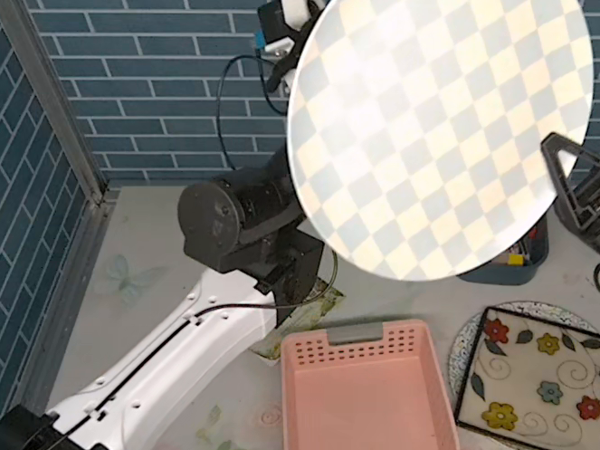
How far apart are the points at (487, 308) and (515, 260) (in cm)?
11.0
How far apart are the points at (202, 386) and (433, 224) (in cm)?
21.7
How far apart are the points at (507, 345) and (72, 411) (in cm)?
67.6
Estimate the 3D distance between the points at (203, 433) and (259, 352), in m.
0.138
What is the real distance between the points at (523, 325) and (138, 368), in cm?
66.4
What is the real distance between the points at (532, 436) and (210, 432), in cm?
44.4
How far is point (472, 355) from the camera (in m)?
0.979
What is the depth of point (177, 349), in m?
0.492
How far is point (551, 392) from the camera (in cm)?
94.8
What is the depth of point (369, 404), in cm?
95.8
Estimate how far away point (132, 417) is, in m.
0.457
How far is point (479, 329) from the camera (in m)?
1.011
